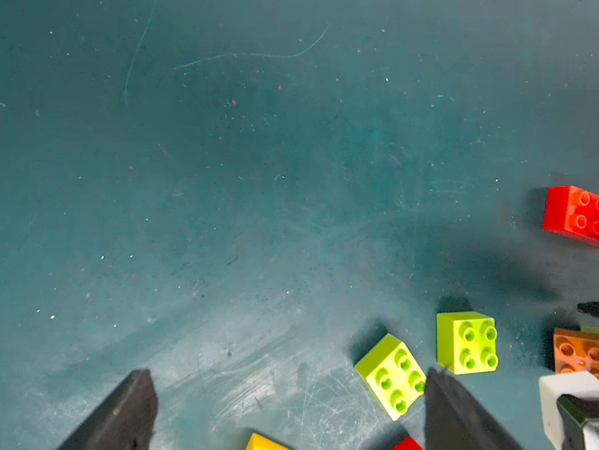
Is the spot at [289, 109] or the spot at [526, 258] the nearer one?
spot at [289, 109]
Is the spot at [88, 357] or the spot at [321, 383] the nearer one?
spot at [88, 357]
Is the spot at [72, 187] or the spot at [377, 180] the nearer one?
spot at [72, 187]
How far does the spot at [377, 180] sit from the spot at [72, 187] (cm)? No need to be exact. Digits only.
19
